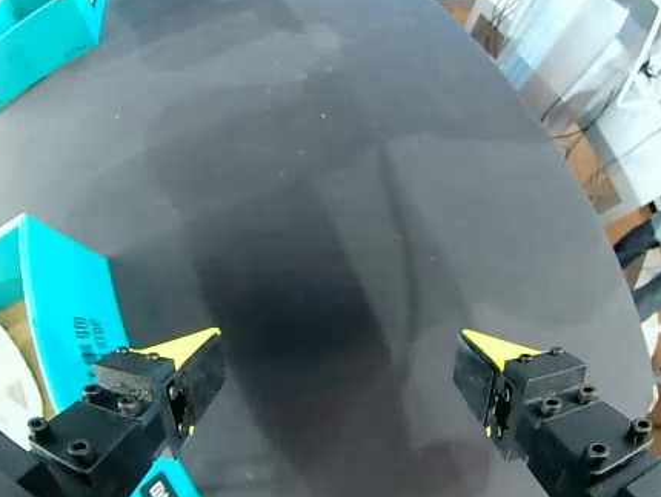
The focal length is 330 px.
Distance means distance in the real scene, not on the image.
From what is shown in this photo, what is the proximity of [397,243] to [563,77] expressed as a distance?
2.260ft

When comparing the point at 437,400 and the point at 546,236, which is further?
the point at 546,236

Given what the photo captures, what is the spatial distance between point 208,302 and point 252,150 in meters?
0.18

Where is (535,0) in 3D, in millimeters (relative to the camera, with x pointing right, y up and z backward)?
(518, 605, -513)

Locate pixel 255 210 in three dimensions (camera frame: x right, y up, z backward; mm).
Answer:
(-80, 40, -340)

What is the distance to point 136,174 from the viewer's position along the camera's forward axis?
337 millimetres

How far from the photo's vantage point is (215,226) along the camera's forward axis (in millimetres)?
331

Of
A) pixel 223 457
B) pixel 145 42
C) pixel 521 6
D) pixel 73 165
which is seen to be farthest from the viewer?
pixel 521 6

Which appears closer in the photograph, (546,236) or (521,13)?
(546,236)

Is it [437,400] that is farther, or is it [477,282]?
[477,282]

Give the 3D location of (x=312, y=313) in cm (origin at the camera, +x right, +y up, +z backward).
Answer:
(-1.8, -6.4, -31.8)

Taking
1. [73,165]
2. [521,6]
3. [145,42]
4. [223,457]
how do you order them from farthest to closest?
[521,6] → [145,42] → [73,165] → [223,457]

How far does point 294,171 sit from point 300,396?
239 millimetres

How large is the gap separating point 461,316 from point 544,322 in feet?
0.41

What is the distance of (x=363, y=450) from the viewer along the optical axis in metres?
0.28

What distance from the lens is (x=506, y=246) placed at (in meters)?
0.35

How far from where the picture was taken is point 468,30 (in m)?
1.17

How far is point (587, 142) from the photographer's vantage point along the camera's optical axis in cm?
85.5

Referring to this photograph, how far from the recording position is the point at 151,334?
0.29 metres

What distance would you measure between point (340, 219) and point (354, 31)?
12.61 inches

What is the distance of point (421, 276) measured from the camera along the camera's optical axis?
0.34 m

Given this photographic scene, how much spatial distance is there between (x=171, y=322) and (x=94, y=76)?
420mm

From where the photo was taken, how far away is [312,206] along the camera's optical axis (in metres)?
0.35
